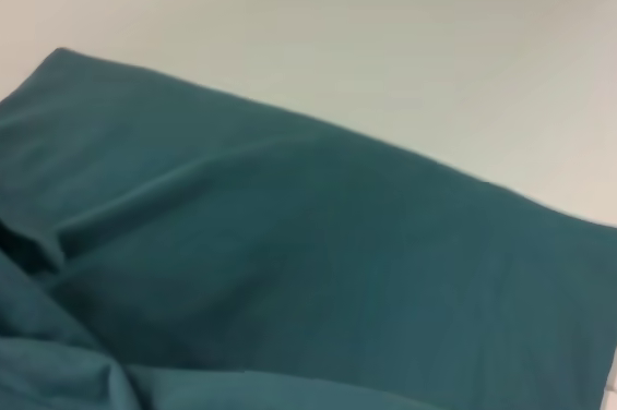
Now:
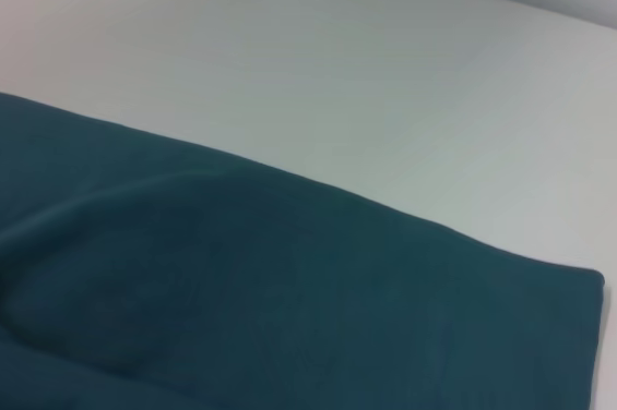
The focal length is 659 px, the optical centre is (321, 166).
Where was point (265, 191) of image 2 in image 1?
[352, 154]
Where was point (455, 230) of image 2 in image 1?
[516, 192]
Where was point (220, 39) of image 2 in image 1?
[319, 14]
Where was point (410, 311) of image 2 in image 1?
[467, 259]
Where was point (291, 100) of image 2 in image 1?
[379, 72]
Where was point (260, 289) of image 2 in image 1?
[344, 236]
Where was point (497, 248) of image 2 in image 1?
[552, 209]
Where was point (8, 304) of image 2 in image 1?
[155, 239]
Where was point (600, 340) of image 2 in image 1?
out of view
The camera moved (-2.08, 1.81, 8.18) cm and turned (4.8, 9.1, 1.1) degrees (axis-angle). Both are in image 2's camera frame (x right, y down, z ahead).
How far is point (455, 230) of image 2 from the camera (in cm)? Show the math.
In image 1: (516, 192)
Lens distortion: small
Corrected for the turn = (516, 192) rotated by (-4.8, -9.1, -1.1) degrees = (408, 243)
Disparity in x = 408 - 455 = -47 px
Pixels from centre = 408 - 321 = 87 px
Depth = (focal length * move right - pixels from centre * move ahead) / disparity = (659 * (-2.08) - 87 * 8.18) / (-47) = (-1370.72 - 711.66) / (-47) = -2082.38 / (-47) = 44.3 cm
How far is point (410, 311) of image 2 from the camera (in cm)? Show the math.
In image 1: (467, 259)
Lens distortion: small
Corrected for the turn = (467, 259) rotated by (-4.8, -9.1, -1.1) degrees = (364, 312)
Disparity in x = 364 - 410 = -46 px
Pixels from centre = 364 - 321 = 43 px
Depth = (focal length * move right - pixels from centre * move ahead) / disparity = (659 * (-2.08) - 43 * 8.18) / (-46) = (-1370.72 - 351.74) / (-46) = -1722.46 / (-46) = 37.4 cm
